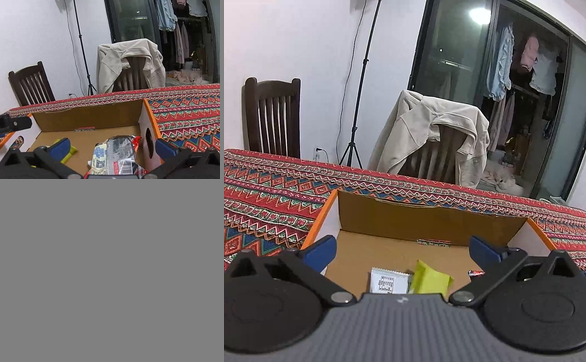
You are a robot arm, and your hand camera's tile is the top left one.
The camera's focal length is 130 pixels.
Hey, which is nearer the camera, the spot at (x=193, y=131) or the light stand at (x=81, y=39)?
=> the spot at (x=193, y=131)
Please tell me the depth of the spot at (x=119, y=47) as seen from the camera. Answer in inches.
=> 40.1 inches
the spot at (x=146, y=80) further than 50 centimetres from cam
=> yes
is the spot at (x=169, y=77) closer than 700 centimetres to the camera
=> yes
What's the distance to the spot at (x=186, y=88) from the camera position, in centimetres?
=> 47.2 centimetres
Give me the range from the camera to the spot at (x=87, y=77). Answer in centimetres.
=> 179.2 centimetres
